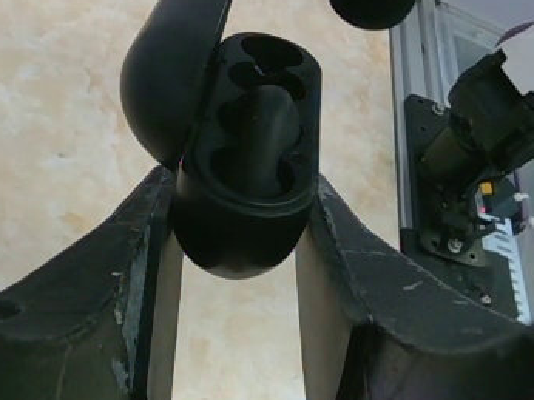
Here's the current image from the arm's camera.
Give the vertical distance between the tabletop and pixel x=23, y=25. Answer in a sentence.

Its height is 0.0 inches.

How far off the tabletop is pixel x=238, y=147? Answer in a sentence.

It's 13.7 inches up.

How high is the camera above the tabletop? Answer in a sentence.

It's 17.0 inches up.

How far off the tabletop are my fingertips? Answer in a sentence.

The drop is 12.5 inches.

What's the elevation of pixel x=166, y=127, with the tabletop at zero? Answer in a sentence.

It's 13.8 inches up.

